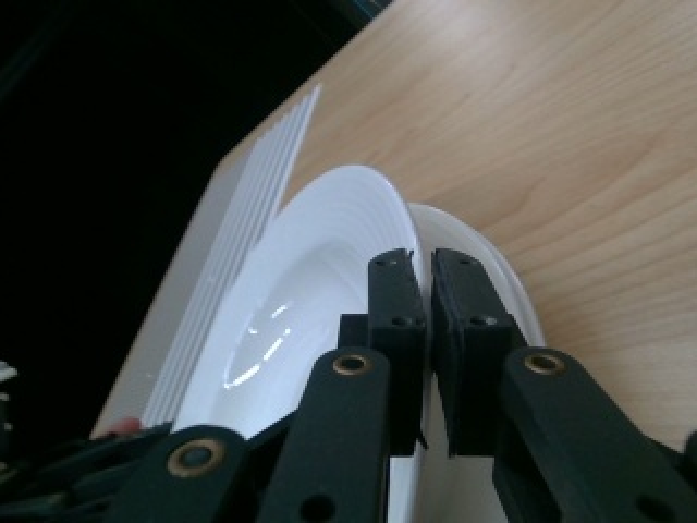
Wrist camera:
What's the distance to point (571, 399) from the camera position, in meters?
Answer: Approx. 0.061 m
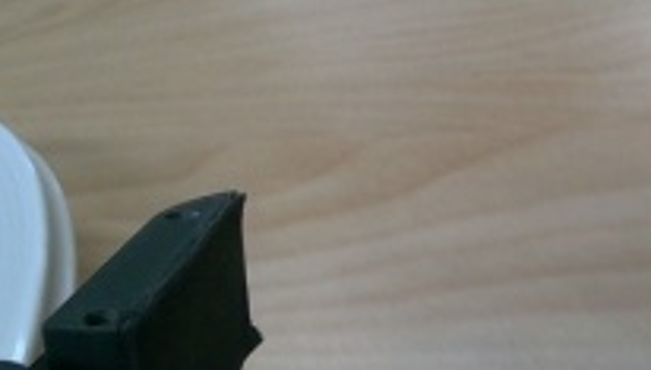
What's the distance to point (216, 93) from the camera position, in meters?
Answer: Approx. 0.254 m
